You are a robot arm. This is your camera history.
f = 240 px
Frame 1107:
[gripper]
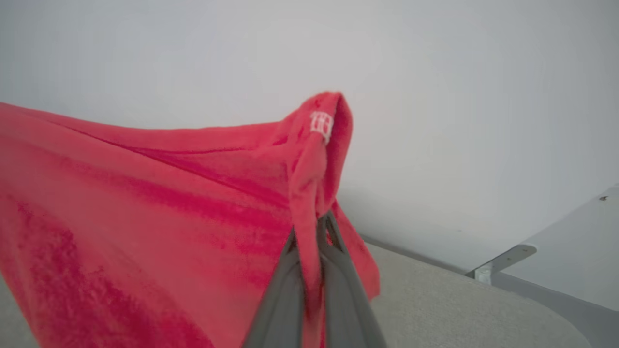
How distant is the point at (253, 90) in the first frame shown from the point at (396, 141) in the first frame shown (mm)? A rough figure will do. around 233 mm
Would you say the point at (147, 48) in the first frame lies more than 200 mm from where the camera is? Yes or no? yes
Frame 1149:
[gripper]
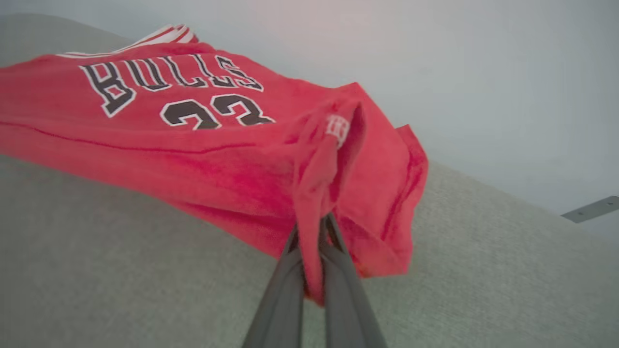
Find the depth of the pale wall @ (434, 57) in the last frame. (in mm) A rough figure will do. around 301 mm
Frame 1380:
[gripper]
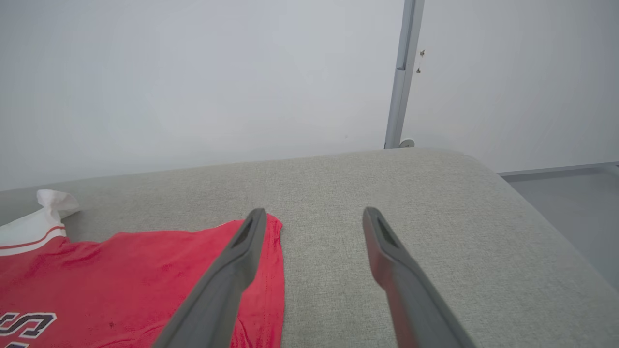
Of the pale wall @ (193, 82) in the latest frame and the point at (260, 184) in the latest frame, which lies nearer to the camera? the point at (260, 184) in the latest frame
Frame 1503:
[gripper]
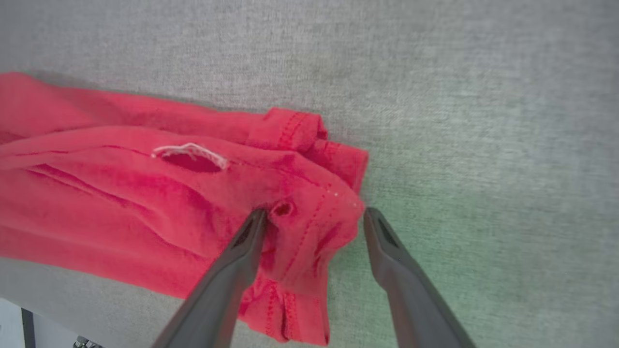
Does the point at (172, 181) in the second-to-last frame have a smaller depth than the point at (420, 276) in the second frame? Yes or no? no
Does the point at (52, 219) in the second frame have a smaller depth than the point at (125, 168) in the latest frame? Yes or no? no
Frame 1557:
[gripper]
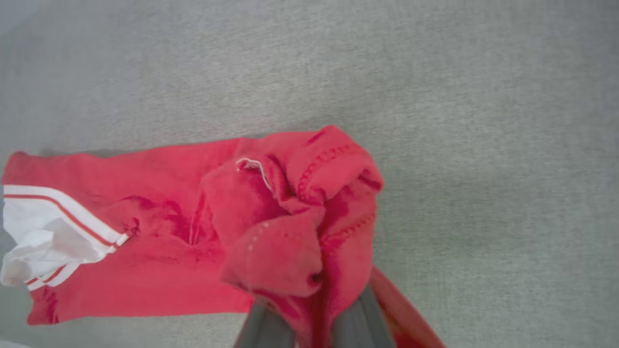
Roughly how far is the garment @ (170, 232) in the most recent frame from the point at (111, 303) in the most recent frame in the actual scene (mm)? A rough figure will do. around 103 mm
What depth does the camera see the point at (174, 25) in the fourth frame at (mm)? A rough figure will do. around 123 mm
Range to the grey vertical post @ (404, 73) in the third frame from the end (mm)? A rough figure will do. around 545 mm
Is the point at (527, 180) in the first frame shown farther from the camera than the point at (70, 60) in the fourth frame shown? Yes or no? yes
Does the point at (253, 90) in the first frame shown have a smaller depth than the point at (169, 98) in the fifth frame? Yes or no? no
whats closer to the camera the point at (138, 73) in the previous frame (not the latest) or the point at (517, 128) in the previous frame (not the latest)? the point at (517, 128) in the previous frame (not the latest)
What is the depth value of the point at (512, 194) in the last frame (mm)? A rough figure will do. around 138 mm
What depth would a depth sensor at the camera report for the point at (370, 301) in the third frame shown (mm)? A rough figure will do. around 220 mm
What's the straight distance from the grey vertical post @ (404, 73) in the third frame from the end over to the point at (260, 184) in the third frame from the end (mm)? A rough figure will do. around 419 mm
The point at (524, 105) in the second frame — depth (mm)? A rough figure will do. around 304 mm
